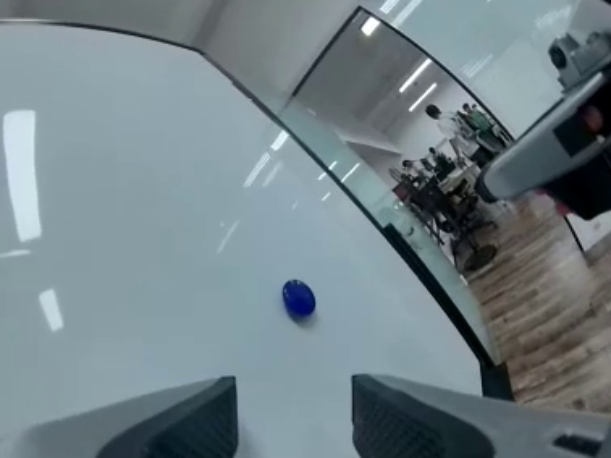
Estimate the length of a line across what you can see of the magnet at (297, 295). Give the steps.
Real span ~ 3.2 cm
Endpoints: (291, 281), (307, 320)
Span in pixels = sqrt((307 - 291)**2 + (320 - 281)**2) = 42 px
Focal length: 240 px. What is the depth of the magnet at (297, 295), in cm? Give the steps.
Depth = focal length * real span / span in pixels = 240 * 3.2 / 42 = 18.3 cm
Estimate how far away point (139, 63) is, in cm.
25.6
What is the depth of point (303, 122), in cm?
144.8
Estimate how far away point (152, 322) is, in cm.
11.5
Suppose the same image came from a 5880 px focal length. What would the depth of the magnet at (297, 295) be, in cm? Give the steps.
Depth = focal length * real span / span in pixels = 5880 * 3.2 / 42 = 448.0 cm
